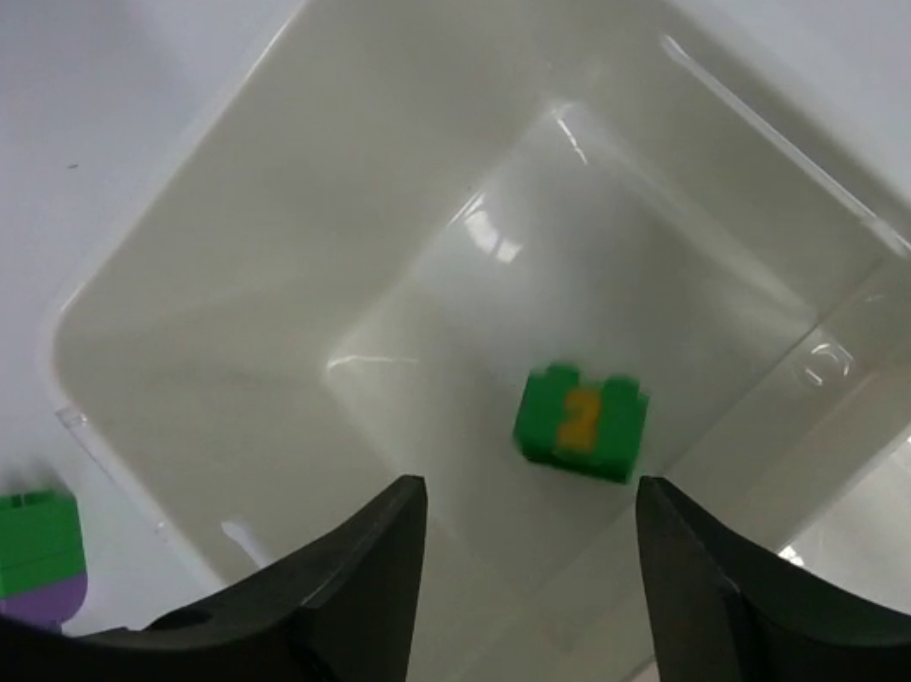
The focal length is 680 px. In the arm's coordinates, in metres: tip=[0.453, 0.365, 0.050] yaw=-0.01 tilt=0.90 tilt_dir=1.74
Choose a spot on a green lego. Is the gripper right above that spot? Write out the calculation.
Green lego: pixel (576, 425)
Where the gripper would land: (569, 472)
Offset right in the picture: about 0.006 m
Offset up in the picture: about 0.014 m
Picture right, in the arm's axes = (cos(yaw), sin(yaw)) = (cos(-0.01), sin(-0.01)) = (1.000, -0.010)
Picture up, in the arm's axes = (-sin(yaw), cos(yaw)) = (0.010, 1.000)
Move = offset right * picture right + offset up * picture up = 0.006 * (1.000, -0.010) + 0.014 * (0.010, 1.000) = (0.006, 0.014) m
Target = tip + move = (0.453, 0.365) + (0.006, 0.014) = (0.459, 0.379) m
Distance to move = sqrt(0.006^2 + 0.014^2) = 0.015 m
Lined up (within 0.02 m)? 0.015 < 0.02, so yes
